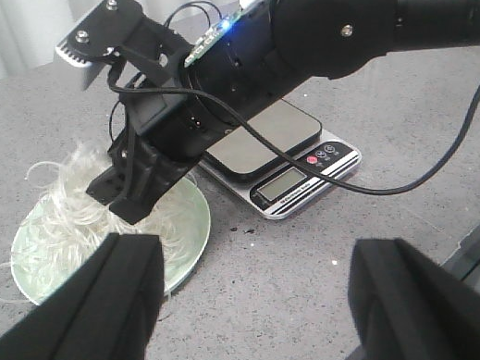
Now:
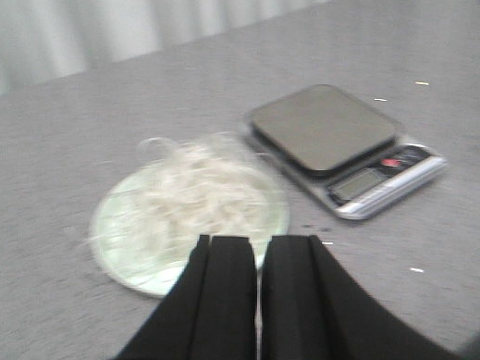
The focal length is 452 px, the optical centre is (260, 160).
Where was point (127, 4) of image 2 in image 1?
[41, 7]
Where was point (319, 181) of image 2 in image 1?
[245, 184]
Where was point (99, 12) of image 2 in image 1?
[12, 16]
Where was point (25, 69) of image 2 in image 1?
out of view
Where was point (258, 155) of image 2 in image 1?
hidden
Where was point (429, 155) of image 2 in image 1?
[347, 149]
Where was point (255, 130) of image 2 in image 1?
hidden
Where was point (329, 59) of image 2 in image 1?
hidden
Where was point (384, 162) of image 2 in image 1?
[306, 160]
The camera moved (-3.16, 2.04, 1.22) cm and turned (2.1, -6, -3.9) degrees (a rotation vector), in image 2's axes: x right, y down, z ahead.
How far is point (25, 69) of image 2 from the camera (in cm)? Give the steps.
Match in image 1: out of view, so can't triangulate
Depth by eye ~ 71.5 cm
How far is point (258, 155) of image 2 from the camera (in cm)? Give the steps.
Match in image 1: hidden, so can't triangulate
Depth by eye ~ 53.5 cm
